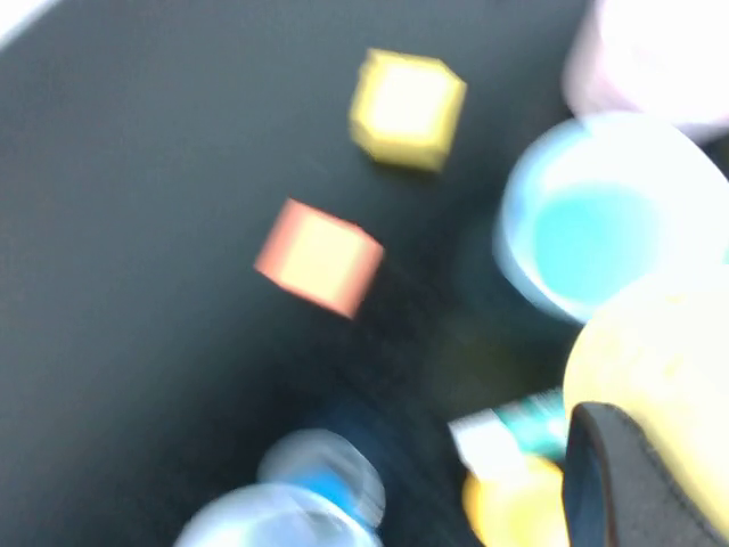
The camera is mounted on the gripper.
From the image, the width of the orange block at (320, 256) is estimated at 4cm.
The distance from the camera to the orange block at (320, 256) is 30cm.
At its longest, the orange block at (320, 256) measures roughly 6cm.
